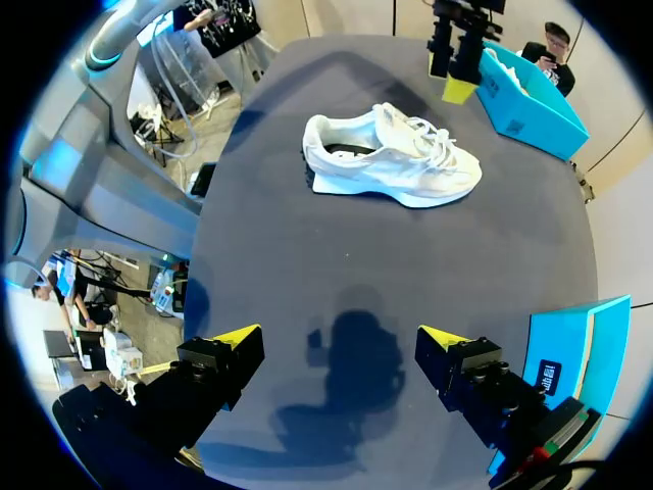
How far is the spot at (348, 219) to the spot at (197, 261), in centimeters? Round it. Spell it out. Thirty centimetres
What distance separates the spot at (241, 109) from the spot at (396, 239), in centimeters? Round it. Spell it out. Two hundred six centimetres
Looking at this photo, what's the depth of the spot at (241, 109), in centimeters? Round it. Spell it out. One hundred fifty-four centimetres
How much distance separates the camera from the spot at (345, 224), in centimeters? Round it. Spell it out. Thirty-three centimetres
